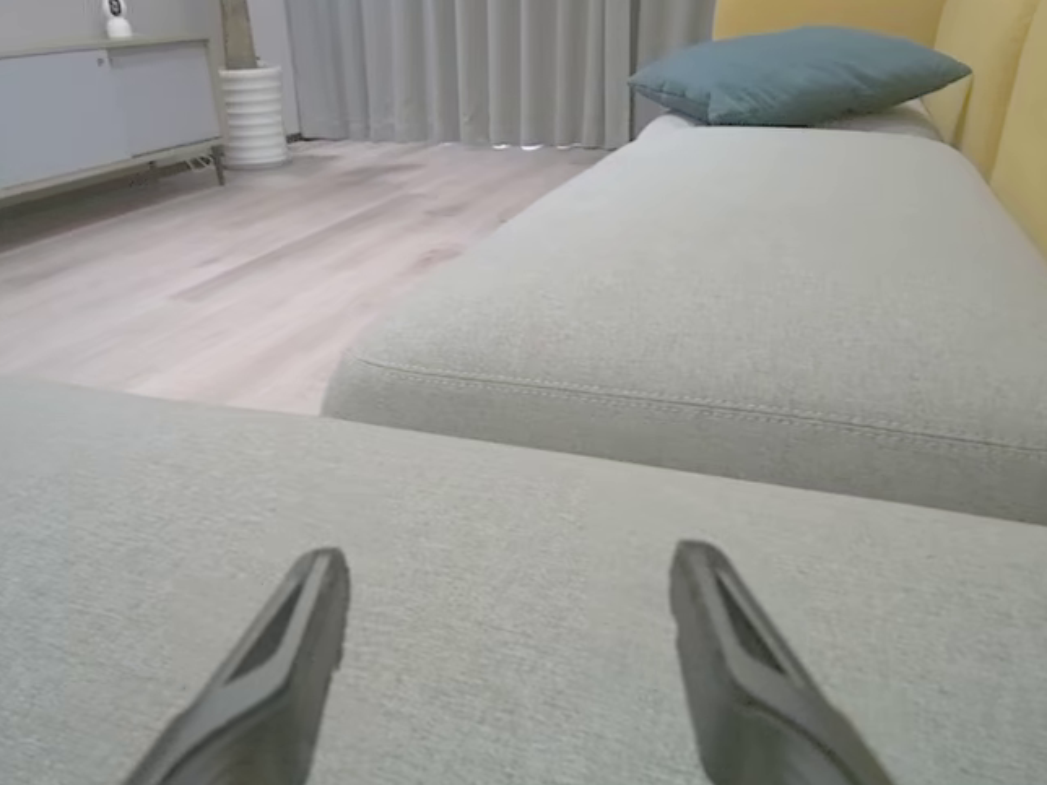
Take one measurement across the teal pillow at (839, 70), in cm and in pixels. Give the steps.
True span: about 50.5 cm
Edges: (656, 100), (941, 54)
Apparent span = sqrt((941 - 656)^2 + (100 - 54)^2) = 289 px
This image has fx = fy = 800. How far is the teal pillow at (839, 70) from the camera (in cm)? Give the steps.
Depth = focal length * true span / apparent span = 800 * 50.5 / 289 = 139.8 cm
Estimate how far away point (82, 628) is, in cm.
25.2
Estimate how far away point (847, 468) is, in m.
0.47
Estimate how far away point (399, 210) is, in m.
2.53
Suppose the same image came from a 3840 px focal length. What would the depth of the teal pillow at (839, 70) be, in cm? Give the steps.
Depth = focal length * true span / apparent span = 3840 * 50.5 / 289 = 671.0 cm
